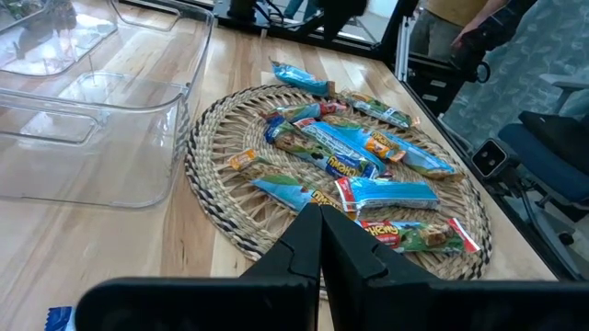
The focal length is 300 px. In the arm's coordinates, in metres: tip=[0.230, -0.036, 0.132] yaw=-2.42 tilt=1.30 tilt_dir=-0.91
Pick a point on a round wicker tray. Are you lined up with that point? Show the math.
Round wicker tray: pixel (250, 216)
Spot straight below the gripper: below the picture
Offset right in the picture ≈ -0.026 m
Offset up in the picture ≈ 0.103 m
Picture right, in the arm's axes = (cos(yaw), sin(yaw)) = (cos(-2.42), sin(-2.42)) = (-0.751, -0.661)
Picture up, in the arm's axes = (-sin(yaw), cos(yaw)) = (0.661, -0.751)
Move = offset right * picture right + offset up * picture up = -0.026 * (-0.751, -0.661) + 0.103 * (0.661, -0.751) = (0.088, -0.060) m
New position = tip + move = (0.230, -0.036) + (0.088, -0.060) = (0.318, -0.096) m
Distance to move = sqrt(0.088^2 + (-0.060)^2) = 0.107 m
Lined up (within 0.02 m)? 0.107 >= 0.02, so no
